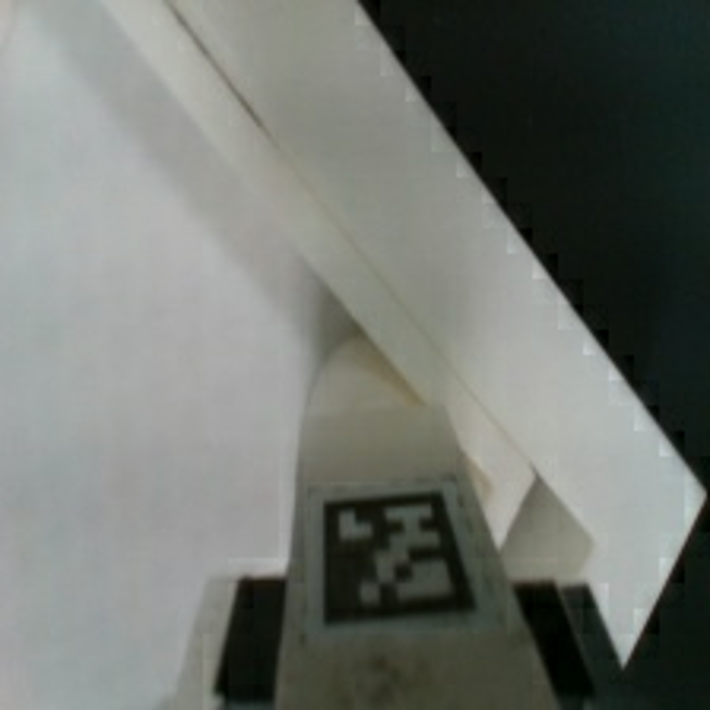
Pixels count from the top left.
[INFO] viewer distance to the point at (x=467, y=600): 6.3 cm.
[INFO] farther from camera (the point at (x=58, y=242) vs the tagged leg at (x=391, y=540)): The point at (x=58, y=242).
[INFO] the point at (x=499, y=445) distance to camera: 10.8 cm.
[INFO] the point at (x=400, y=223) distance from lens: 9.8 cm.
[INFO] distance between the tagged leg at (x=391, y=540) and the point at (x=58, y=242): 9.6 cm.
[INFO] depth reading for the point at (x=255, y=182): 9.5 cm.
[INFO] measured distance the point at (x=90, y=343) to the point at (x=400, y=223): 8.1 cm.
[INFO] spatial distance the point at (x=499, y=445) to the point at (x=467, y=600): 4.8 cm.
